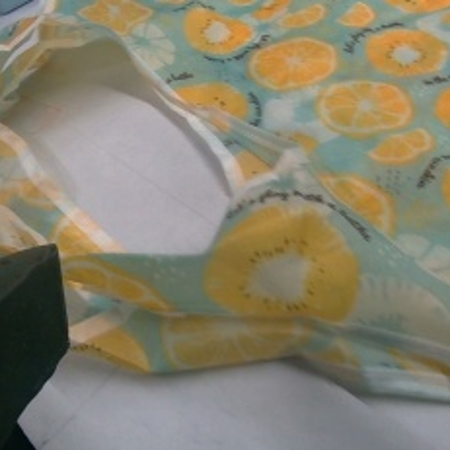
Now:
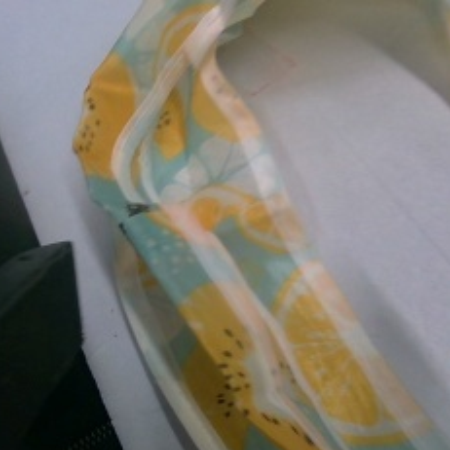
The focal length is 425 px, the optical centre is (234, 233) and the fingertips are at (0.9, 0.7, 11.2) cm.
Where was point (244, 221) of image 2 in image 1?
[22, 194]
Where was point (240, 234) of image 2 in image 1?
[23, 203]
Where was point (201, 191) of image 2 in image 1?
out of view
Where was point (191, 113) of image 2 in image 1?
out of view
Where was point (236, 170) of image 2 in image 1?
[15, 169]
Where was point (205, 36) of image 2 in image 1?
out of view
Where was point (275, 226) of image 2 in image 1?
[42, 192]
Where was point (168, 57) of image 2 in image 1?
out of view
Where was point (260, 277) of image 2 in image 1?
[40, 224]
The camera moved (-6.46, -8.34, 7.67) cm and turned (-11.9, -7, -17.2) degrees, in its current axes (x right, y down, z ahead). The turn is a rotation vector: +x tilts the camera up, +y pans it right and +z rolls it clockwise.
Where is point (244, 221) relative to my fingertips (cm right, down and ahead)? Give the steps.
Same point in image 1: (22, 194)
Lens distortion: small
Without the rotation = (22, 194) rotated by (11.9, 7, 17.2) degrees = (107, 53)
Shift in y = 53 - 221 = -168 px
Pixels from centre = 53 - 233 = -180 px
Depth = (focal length * move down - pixels from centre * move ahead) / shift = (425 * (-8.34) - (-180) * 7.67) / (-168) = (-3544.5 - (-1380.6)) / (-168) = -2163.9 / (-168) = 12.9 cm
Right of the camera = (x - centre x) * depth / focal length = (244 - 234) * 12.9 / 425 = 0.3 cm
Down from the camera = (y - centre y) * depth / focal length = (221 - 233) * 12.9 / 425 = -0.4 cm
Offset = (right, down, depth) - fingertips = (0.3, -0.4, 12.9) - (0.9, 0.7, 11.2) = (-0.6, -1.1, 1.7) cm
Would closing now pinch that exact spot? no
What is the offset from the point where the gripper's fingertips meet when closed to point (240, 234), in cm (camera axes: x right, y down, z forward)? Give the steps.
Same point in image 1: (23, 203)
Lens distortion: small
Without the rotation = (23, 203) rotated by (11.9, 7, 17.2) degrees = (106, 62)
Shift in y = 62 - 234 = -172 px
Pixels from centre = 62 - 233 = -171 px
Depth = (focal length * move down - pixels from centre * move ahead) / shift = (425 * (-8.34) - (-171) * 7.67) / (-172) = (-3544.5 - (-1311.57)) / (-172) = -2232.93 / (-172) = 13.0 cm
Right of the camera = (x - centre x) * depth / focal length = (240 - 234) * 13.0 / 425 = 0.2 cm
Down from the camera = (y - centre y) * depth / focal length = (234 - 233) * 13.0 / 425 = 0.0 cm
Offset = (right, down, depth) - fingertips = (0.2, 0.0, 13.0) - (0.9, 0.7, 11.2) = (-0.7, -0.7, 1.8) cm
Would closing now pinch that exact spot? no
